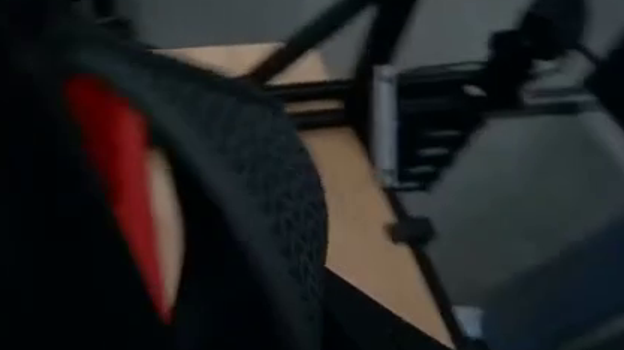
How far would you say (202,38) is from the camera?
2.032 meters

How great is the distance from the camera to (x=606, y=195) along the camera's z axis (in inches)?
76.47

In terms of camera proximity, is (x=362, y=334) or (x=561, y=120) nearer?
(x=362, y=334)

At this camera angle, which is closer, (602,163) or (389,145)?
(389,145)

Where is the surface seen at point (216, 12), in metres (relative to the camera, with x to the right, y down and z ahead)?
(-0.431, -0.721, 2.157)

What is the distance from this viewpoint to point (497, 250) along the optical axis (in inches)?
65.59

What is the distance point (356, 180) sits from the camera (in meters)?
0.641

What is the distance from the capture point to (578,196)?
1.904 metres

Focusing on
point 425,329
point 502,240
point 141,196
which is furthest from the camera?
point 502,240

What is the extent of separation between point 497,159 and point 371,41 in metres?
1.489

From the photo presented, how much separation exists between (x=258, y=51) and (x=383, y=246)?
1.190ft

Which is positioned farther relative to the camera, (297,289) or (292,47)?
(292,47)

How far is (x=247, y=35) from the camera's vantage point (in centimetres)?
210.9

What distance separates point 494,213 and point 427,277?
129.0 centimetres

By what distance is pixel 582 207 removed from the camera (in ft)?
6.156

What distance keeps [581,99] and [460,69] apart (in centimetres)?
167.1

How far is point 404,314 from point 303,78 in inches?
14.03

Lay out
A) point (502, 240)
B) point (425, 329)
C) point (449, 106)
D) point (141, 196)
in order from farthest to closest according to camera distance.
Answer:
point (502, 240) → point (449, 106) → point (425, 329) → point (141, 196)

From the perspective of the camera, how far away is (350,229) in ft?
1.934

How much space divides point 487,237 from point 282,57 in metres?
1.328

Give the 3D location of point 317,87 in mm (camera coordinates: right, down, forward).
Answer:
(6, -123, 698)

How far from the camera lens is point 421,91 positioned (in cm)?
74.5

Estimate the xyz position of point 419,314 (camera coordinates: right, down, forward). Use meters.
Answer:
(0.117, 0.154, 0.542)
